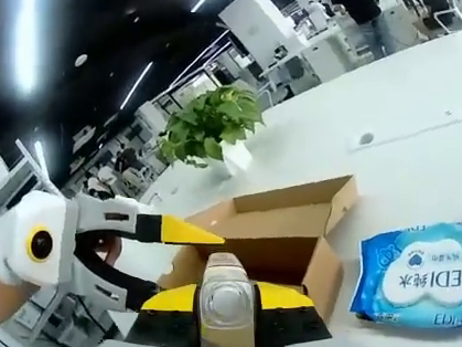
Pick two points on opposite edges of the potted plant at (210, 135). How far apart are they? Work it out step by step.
Real span ≈ 27.3 cm
Opposite edges: (205, 167), (219, 87)
Span in the image = √((219 − 205)² + (167 − 87)²) = 81 px
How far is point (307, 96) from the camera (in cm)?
96.0
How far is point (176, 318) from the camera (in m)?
0.075
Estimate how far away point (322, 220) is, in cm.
35.0
